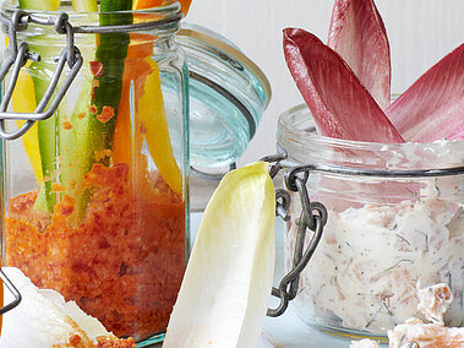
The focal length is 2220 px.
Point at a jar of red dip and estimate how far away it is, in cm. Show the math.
Position in the image: (96, 159)
Opposite edges: (82, 14), (116, 335)
Span in the image = √((116 − 82)² + (335 − 14)²) = 323 px
True span ≈ 14.0 cm
Distance from the camera = focal length × true span ÷ span in the image = 2220 × 14.0 ÷ 323 = 96.2 cm
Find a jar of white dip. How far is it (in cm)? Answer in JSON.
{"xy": [396, 224], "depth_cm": 92.0}
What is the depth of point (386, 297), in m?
0.932
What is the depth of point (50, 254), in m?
0.961
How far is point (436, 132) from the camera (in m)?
0.947
